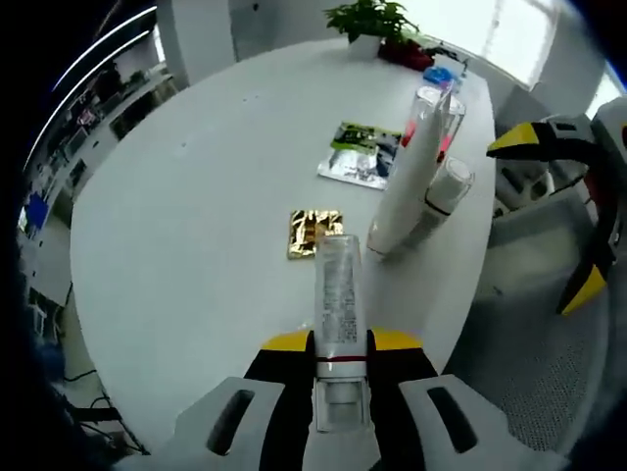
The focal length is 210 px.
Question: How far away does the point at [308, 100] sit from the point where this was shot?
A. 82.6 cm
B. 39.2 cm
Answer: B. 39.2 cm

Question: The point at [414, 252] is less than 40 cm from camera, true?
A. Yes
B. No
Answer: A. Yes

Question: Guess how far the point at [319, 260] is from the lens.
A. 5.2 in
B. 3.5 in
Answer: A. 5.2 in

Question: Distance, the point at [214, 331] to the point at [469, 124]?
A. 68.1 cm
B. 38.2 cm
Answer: A. 68.1 cm

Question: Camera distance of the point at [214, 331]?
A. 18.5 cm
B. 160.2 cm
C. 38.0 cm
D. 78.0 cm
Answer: A. 18.5 cm

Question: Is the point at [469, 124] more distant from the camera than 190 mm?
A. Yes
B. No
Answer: A. Yes

